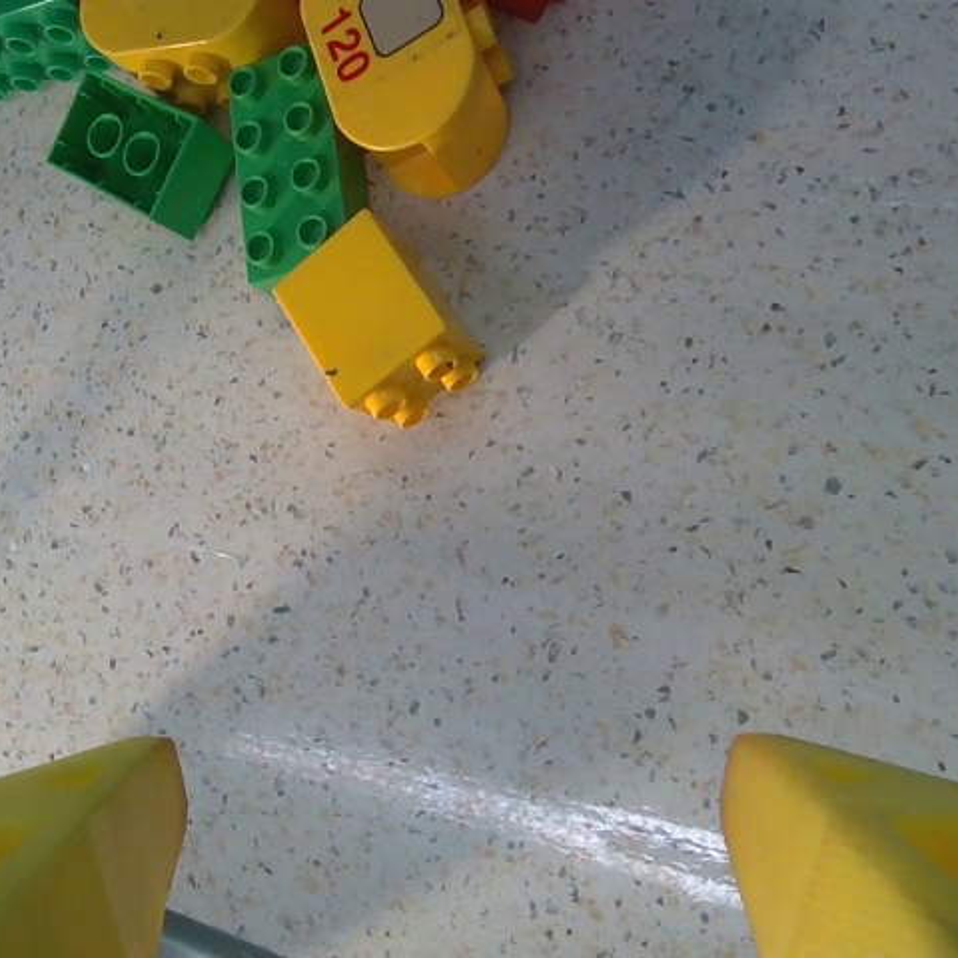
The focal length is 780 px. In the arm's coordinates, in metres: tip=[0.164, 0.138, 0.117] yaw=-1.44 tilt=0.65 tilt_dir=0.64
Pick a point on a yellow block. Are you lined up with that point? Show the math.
Yellow block: at (376, 316)
Spot straight below the gripper: (600, 663)
Offset right in the image ≈ -0.045 m
Offset up in the image ≈ 0.084 m
Image right, in the arm's axes = (cos(yaw), sin(yaw)) = (cos(-1.44), sin(-1.44)) = (0.130, -0.991)
Image up, in the arm's axes = (-sin(yaw), cos(yaw)) = (0.991, 0.130)
Move = offset right * image right + offset up * image up = -0.045 * (0.130, -0.991) + 0.084 * (0.991, 0.130) = (0.077, 0.056) m
Goal = tip + move = (0.164, 0.138) + (0.077, 0.056) = (0.241, 0.194) m
Length of the move = sqrt(0.077^2 + 0.056^2) = 0.095 m
Lined up (within 0.02 m)? 0.095 >= 0.02, so no
